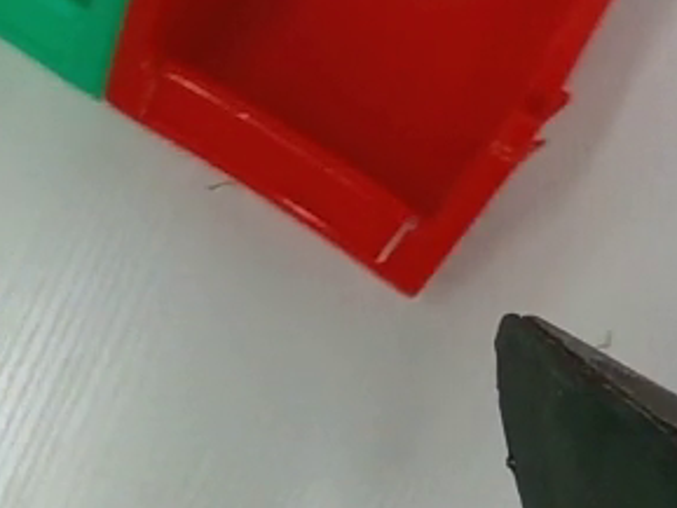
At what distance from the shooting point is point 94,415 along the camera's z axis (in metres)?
0.340

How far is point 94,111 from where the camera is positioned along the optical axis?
0.354 meters

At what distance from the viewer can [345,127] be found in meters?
0.353

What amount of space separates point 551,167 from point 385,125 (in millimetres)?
59

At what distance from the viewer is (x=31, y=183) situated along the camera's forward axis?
350 millimetres

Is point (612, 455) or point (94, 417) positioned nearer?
point (612, 455)

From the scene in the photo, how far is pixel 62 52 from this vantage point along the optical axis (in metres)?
0.321

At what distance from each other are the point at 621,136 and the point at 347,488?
0.498 ft

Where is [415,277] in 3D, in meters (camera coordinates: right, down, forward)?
(0.023, 0.007, 0.317)

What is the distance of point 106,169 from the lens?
0.351 meters

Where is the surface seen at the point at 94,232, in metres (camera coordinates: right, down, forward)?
(-0.086, -0.007, 0.348)

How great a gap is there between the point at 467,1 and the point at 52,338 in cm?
18.7

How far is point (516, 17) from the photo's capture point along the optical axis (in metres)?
0.358

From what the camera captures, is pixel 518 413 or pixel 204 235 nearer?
pixel 518 413

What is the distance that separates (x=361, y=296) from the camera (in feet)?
1.145

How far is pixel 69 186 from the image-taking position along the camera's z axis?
1.148 ft

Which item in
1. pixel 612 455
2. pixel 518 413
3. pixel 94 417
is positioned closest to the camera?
pixel 612 455

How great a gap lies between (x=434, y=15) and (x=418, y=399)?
0.437 ft

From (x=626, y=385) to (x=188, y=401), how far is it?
24.2 cm

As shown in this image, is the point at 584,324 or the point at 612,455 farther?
the point at 584,324

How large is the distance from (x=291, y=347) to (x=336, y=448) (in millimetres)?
36

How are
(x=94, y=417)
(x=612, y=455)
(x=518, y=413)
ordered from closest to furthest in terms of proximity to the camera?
(x=612, y=455), (x=518, y=413), (x=94, y=417)

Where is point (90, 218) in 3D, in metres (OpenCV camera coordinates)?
(-0.088, -0.012, 0.349)
